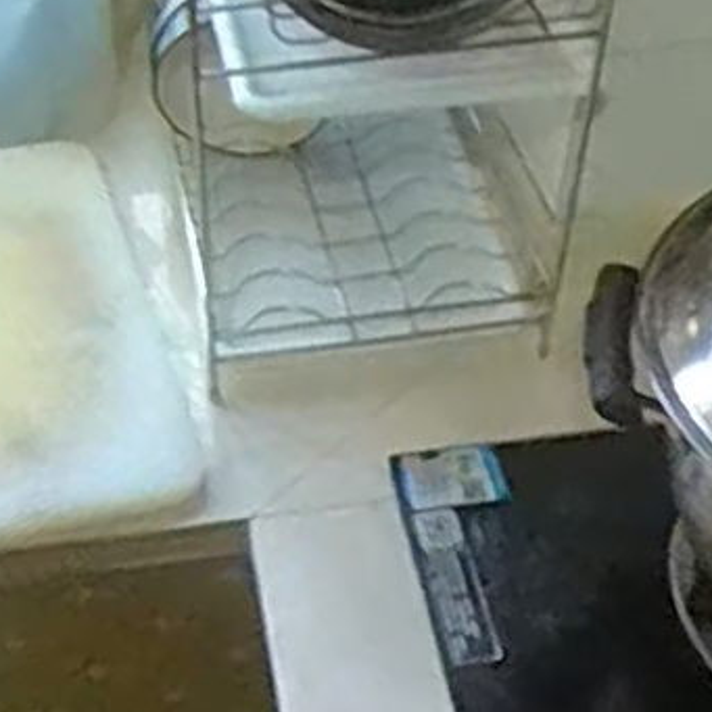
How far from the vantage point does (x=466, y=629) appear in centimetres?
78.9

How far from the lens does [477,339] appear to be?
93.8 centimetres

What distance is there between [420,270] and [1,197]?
13.01 inches

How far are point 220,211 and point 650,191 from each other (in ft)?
0.990

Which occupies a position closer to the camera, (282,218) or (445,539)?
(445,539)

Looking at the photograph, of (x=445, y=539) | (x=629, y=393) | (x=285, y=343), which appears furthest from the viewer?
(x=285, y=343)

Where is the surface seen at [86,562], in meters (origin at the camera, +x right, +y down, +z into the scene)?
(-0.174, 0.134, 0.874)

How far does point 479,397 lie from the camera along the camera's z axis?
94.5 centimetres

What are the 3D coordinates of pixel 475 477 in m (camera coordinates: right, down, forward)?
(0.074, 0.076, 0.862)

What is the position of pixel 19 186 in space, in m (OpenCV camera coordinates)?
(-0.260, -0.131, 1.033)

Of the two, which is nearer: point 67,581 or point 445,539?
point 445,539

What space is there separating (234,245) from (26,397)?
0.590ft

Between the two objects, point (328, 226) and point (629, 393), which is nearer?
point (629, 393)

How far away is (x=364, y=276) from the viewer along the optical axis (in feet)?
3.130

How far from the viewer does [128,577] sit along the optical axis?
0.944 m

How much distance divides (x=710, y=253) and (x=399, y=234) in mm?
305

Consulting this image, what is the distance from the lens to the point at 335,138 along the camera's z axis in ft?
3.434

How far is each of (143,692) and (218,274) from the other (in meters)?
0.351

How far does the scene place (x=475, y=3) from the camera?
756mm

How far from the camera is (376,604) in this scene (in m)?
0.805

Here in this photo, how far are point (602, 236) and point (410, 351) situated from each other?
5.95 inches

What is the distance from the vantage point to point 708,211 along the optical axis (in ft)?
2.463

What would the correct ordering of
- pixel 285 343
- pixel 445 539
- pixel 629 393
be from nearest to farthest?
pixel 629 393, pixel 445 539, pixel 285 343
